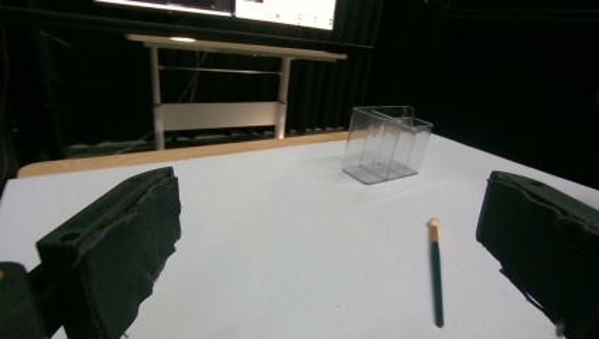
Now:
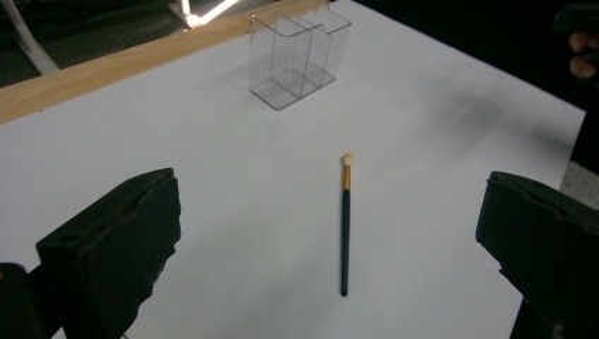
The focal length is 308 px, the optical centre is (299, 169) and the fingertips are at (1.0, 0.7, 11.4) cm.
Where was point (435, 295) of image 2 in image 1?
out of view
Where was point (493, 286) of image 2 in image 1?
out of view
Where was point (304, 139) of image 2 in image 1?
[390, 205]
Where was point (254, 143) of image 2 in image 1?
[345, 201]
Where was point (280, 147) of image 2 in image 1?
[368, 207]
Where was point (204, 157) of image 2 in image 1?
[298, 203]
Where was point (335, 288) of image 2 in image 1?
[429, 319]
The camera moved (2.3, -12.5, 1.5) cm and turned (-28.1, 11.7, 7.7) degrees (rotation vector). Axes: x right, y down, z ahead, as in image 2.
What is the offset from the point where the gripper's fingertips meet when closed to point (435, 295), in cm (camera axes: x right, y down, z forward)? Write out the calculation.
Match in image 1: out of view, so can't triangulate
Depth by eye ≈ 27.0 cm
Right of the camera ≈ 12.1 cm
Down from the camera ≈ 11.2 cm
Offset = (right, down, depth) - fingertips = (12.1, 11.2, 27.0) - (1.0, 0.7, 11.4) = (11.1, 10.5, 15.6) cm
Between the fingers? no
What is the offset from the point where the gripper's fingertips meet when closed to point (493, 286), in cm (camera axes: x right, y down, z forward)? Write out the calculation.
Match in image 1: out of view, so can't triangulate
Depth by eye ≈ 28.4 cm
Right of the camera ≈ 18.1 cm
Down from the camera ≈ 10.8 cm
Offset = (right, down, depth) - fingertips = (18.1, 10.8, 28.4) - (1.0, 0.7, 11.4) = (17.1, 10.1, 17.0) cm
Between the fingers? no
